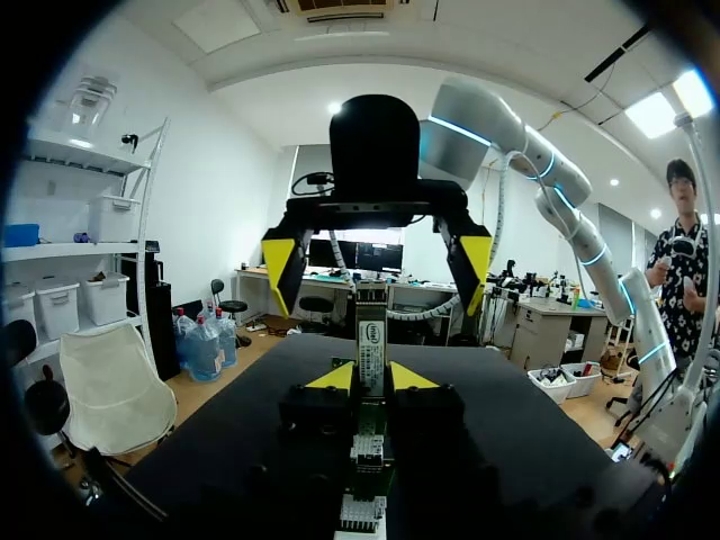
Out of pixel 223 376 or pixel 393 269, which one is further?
pixel 393 269

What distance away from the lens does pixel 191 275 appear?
1858 millimetres

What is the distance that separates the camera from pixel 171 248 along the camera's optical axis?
1.549m

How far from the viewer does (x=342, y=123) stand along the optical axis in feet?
0.508

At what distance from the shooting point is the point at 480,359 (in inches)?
24.18

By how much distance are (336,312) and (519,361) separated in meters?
2.221

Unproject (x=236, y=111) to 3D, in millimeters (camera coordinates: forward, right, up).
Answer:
(1907, -1540, 1874)

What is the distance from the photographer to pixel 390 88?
1.638 m

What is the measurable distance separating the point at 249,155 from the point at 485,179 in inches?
124.57

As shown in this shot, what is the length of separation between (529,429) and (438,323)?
2.608 meters

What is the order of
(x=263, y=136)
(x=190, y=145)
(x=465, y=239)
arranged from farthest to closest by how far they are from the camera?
(x=263, y=136), (x=190, y=145), (x=465, y=239)

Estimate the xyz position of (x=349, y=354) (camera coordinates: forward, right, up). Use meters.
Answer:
(0.609, -0.058, -0.214)

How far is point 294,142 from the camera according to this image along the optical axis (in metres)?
2.923

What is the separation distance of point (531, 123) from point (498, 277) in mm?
1689

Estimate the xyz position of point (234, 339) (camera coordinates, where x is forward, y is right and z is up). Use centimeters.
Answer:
(171.8, -115.7, -54.3)

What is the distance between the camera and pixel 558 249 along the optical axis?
262.4 cm

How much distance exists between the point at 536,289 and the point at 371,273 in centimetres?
190.0

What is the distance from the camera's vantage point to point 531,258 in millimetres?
2707

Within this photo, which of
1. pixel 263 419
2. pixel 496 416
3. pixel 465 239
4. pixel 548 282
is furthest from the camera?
pixel 548 282

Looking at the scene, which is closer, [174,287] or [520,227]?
[174,287]

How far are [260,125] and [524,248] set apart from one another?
383.1 centimetres

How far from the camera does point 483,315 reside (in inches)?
99.88
